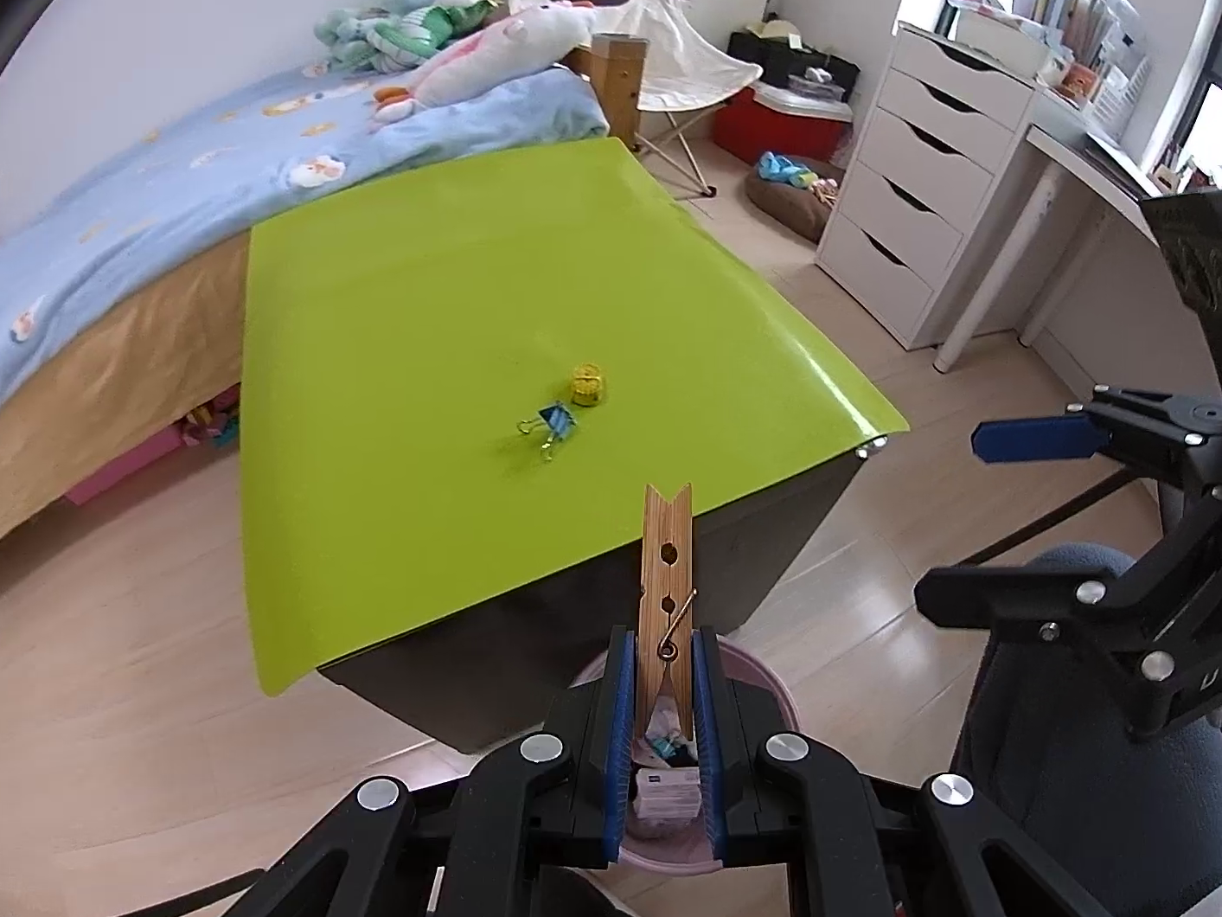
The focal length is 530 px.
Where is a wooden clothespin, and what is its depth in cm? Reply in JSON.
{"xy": [666, 585], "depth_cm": 12.1}
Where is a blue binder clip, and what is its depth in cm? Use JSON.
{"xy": [554, 423], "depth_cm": 30.4}
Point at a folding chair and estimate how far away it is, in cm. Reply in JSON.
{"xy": [682, 60], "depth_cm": 111.4}
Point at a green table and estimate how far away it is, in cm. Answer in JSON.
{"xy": [484, 295], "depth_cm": 38.9}
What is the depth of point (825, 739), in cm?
62.2
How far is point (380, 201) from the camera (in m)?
0.467
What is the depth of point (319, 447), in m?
0.293
